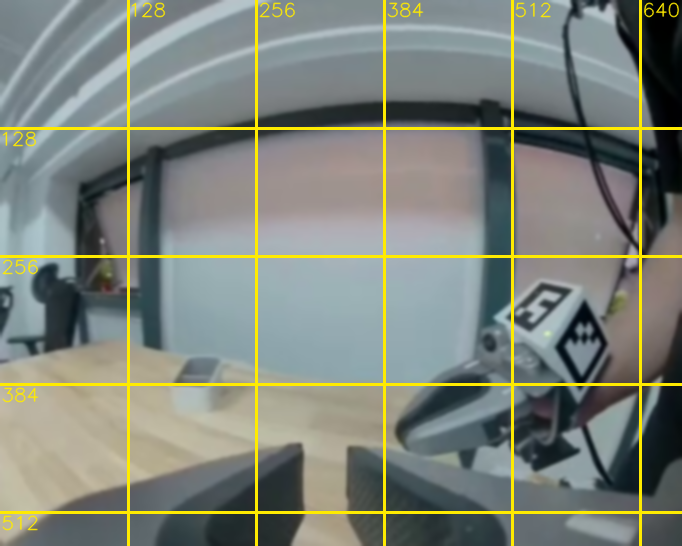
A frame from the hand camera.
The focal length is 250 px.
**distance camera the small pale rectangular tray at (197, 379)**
Depth: 0.497 metres.

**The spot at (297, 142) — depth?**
1.189 metres, roughly.

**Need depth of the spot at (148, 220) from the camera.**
1.269 metres or so.

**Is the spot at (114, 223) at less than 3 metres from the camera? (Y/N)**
Y.

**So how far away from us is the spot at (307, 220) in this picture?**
Around 1.160 metres.

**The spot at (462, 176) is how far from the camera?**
Somewhere near 1.028 metres.

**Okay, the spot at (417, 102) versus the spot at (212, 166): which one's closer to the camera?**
The spot at (417, 102).

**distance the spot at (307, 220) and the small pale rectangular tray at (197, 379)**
It comes to 0.836 metres.

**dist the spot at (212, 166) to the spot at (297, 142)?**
Close to 0.500 metres.

